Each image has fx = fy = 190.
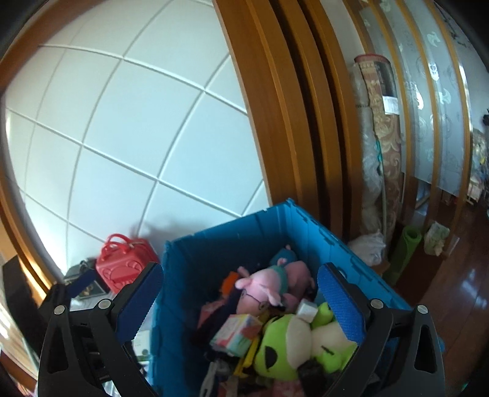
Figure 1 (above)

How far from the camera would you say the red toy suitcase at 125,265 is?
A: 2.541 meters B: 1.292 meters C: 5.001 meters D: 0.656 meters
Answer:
D
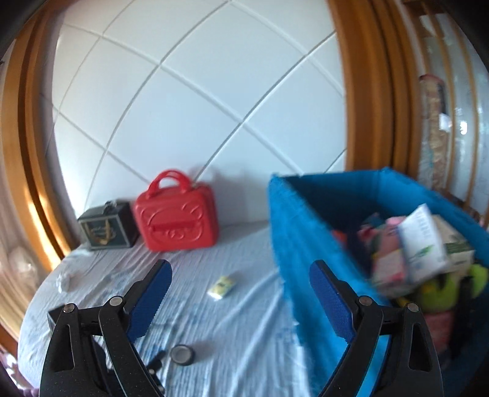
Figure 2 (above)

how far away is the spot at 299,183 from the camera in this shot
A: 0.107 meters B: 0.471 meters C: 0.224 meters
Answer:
B
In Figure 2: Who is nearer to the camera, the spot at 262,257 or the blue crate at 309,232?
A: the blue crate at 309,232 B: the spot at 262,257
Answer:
A
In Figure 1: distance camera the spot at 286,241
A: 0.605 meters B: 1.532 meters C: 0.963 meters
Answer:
A
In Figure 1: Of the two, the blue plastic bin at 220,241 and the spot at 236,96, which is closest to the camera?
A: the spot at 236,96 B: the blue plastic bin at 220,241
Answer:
B
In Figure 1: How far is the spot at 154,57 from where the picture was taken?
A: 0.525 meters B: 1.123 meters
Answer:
A
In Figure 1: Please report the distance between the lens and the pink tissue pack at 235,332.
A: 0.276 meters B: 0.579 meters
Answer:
A
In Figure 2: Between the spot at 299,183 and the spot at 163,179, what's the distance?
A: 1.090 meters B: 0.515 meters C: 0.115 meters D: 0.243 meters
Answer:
B
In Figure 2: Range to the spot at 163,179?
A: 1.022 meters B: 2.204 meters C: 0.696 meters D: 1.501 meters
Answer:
C
